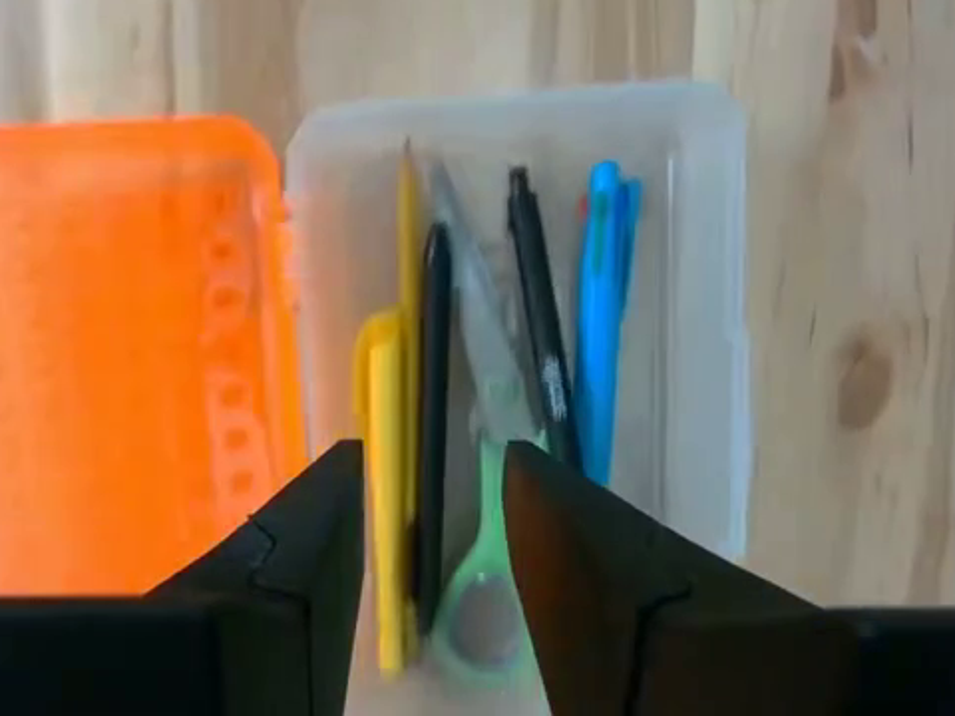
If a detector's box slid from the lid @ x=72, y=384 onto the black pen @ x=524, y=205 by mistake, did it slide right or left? right
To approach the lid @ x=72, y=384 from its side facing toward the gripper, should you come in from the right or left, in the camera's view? right
